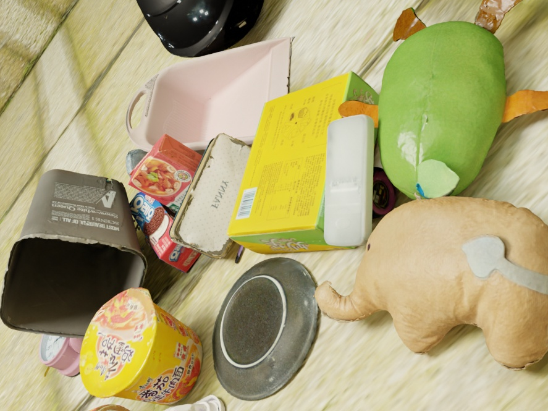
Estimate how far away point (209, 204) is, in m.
0.781
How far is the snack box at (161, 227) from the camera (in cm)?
93.6
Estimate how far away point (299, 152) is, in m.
0.676
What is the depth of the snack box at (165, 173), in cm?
89.2
